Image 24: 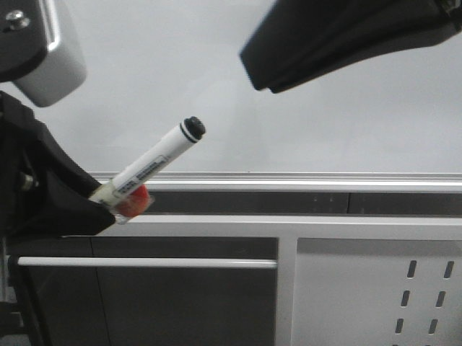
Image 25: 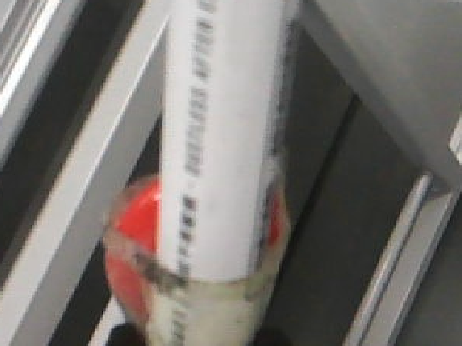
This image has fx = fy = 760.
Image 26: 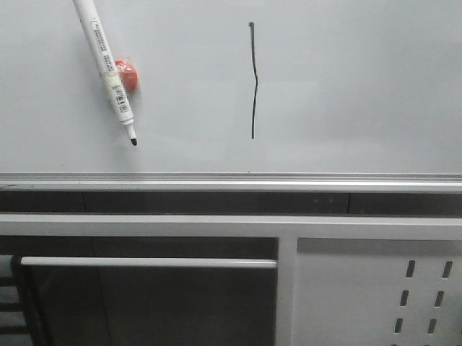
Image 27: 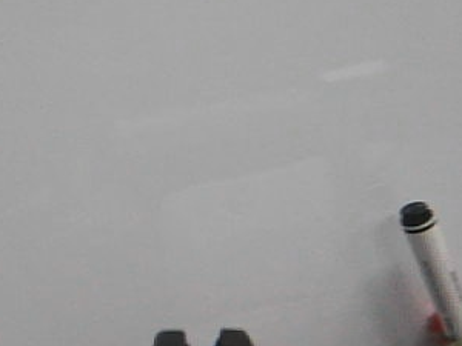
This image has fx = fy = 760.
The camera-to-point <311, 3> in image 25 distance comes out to 33 centimeters.
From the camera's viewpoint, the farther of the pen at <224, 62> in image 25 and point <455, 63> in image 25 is point <455, 63> in image 25.
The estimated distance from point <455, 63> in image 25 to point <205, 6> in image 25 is 47 centimeters.
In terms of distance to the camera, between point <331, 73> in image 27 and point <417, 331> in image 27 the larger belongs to point <417, 331> in image 27.
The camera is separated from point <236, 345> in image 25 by 10 centimeters.
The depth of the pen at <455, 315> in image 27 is 35 centimeters.
